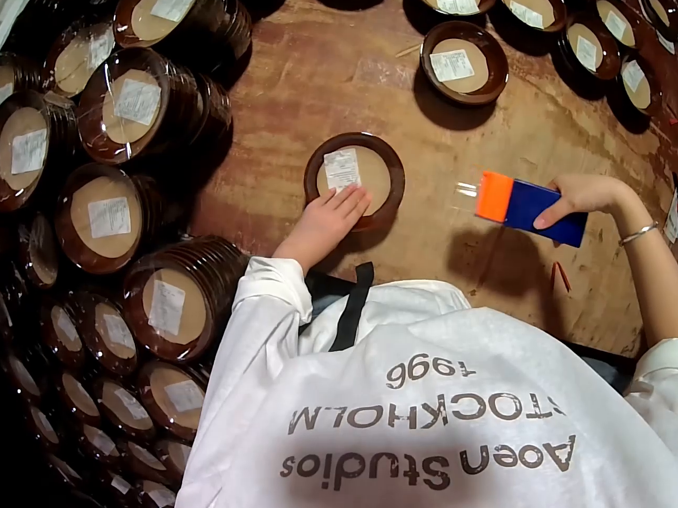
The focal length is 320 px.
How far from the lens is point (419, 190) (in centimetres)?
52.5

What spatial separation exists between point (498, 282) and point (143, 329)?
0.589 m

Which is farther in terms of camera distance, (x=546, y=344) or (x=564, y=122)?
(x=564, y=122)

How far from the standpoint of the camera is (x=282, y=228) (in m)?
0.557

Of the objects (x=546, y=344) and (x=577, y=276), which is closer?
(x=546, y=344)

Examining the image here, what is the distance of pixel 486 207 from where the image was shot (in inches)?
14.35

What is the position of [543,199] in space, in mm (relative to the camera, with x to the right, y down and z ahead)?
(239, -68, 324)

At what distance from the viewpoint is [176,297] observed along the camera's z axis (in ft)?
1.292

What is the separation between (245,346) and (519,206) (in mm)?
341

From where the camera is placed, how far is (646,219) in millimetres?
229

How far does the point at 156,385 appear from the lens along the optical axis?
0.411 m

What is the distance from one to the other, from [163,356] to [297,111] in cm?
43.5

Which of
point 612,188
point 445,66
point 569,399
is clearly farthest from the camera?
point 445,66

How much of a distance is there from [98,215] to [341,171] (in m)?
0.366

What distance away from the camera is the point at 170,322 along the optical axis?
1.312 ft

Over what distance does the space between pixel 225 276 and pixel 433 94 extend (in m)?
0.435

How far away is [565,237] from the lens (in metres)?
0.325

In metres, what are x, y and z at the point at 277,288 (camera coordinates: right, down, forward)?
(-0.072, 0.040, 0.369)

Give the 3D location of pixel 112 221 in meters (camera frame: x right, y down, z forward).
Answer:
(-0.313, -0.049, 0.363)

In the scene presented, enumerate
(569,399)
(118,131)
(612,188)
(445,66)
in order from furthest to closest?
(445,66) > (118,131) > (612,188) > (569,399)

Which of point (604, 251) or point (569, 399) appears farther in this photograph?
point (604, 251)

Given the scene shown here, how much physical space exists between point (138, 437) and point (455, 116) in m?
0.806

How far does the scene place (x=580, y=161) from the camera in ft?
1.597
